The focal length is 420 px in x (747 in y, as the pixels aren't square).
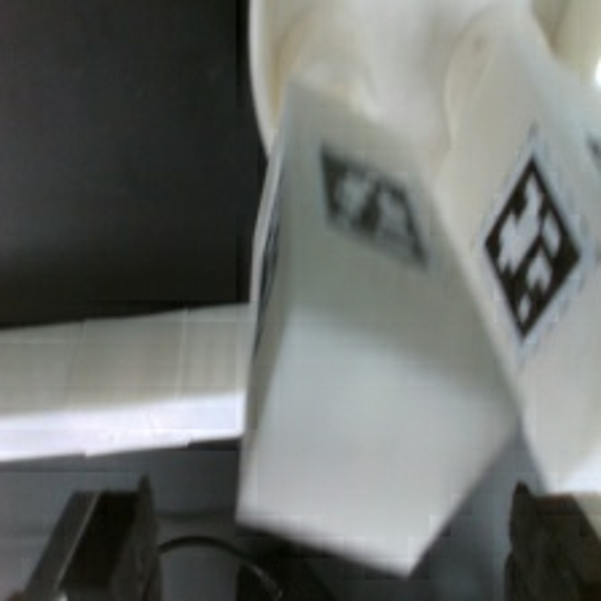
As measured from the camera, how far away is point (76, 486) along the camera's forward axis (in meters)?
0.277

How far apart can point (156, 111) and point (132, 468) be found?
15.8cm

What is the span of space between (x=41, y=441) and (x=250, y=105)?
13.3cm

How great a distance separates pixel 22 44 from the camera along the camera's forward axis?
147mm

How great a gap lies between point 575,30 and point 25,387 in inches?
9.19

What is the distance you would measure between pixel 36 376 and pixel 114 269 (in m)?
0.047

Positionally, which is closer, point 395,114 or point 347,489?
point 347,489

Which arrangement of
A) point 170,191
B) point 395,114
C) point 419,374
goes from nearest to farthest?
point 419,374, point 395,114, point 170,191

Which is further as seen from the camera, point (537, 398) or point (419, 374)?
point (537, 398)

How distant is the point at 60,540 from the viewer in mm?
72

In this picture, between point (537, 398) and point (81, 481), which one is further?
point (81, 481)

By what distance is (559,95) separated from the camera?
10.9cm

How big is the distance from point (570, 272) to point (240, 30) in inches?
4.26

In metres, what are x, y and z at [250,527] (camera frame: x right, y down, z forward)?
(-0.039, 0.095, 0.310)

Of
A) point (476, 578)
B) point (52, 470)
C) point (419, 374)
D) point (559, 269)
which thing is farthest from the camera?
point (476, 578)

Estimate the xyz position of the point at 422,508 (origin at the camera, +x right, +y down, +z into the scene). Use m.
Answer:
(0.021, 0.022, 0.077)

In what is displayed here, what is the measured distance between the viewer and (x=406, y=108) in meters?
0.153

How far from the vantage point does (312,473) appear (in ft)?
0.238

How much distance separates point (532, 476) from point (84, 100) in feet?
0.954

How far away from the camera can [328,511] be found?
3.05 inches

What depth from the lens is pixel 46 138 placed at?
0.536 feet

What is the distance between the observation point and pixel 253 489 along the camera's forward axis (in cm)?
7.5

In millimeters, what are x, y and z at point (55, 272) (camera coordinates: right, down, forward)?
(-114, -6, 194)
